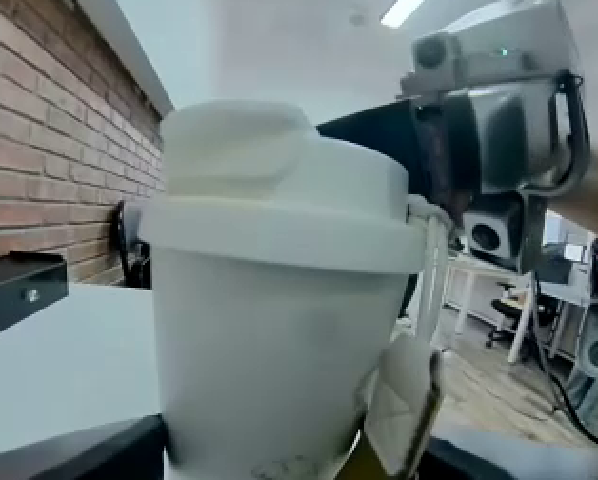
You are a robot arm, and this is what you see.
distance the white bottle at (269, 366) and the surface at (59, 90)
roughly 32.8 in
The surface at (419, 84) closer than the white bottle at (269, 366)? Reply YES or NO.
NO
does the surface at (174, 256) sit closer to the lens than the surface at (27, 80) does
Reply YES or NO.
YES
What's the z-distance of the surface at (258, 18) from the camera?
roughly 87.6 in
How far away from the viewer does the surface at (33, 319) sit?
roughly 12.4 in
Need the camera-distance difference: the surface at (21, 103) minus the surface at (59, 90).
roughly -4.8 in
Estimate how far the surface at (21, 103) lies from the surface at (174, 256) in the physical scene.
roughly 26.9 in
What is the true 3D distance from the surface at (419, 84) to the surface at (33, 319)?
roughly 21.1 in
